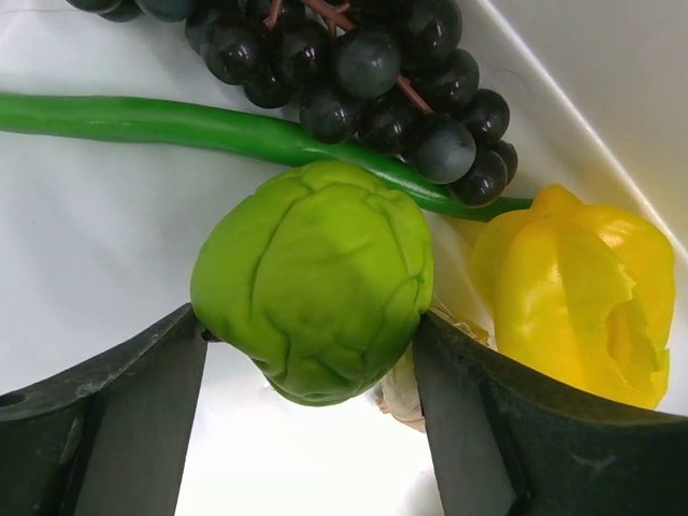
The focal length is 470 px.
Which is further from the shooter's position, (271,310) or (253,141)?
(253,141)

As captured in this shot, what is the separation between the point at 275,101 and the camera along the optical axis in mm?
140

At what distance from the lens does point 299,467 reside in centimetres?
19.8

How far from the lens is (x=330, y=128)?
13.3 cm

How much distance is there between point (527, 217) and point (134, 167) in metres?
0.128

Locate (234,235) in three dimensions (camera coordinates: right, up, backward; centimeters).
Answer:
(-2.8, 0.6, -12.0)

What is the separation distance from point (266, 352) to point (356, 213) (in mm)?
42

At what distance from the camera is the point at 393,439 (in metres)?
0.200

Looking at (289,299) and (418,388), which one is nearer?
(289,299)

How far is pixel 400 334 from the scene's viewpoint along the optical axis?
0.123 metres

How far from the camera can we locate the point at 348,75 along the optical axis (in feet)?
0.398

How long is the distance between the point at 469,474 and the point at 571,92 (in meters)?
0.109

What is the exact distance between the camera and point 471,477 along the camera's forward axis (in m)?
0.091

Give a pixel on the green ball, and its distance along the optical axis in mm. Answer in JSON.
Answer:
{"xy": [313, 280], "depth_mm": 113}

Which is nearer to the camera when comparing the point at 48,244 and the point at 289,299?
the point at 289,299

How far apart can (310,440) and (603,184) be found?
0.481ft

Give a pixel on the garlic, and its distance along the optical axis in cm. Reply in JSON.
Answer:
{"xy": [399, 392], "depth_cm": 15.4}

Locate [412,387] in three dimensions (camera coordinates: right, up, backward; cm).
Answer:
(2.1, -4.1, -14.7)

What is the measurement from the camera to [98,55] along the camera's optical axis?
14.2cm

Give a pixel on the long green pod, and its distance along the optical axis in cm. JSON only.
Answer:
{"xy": [135, 120], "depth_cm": 13.9}
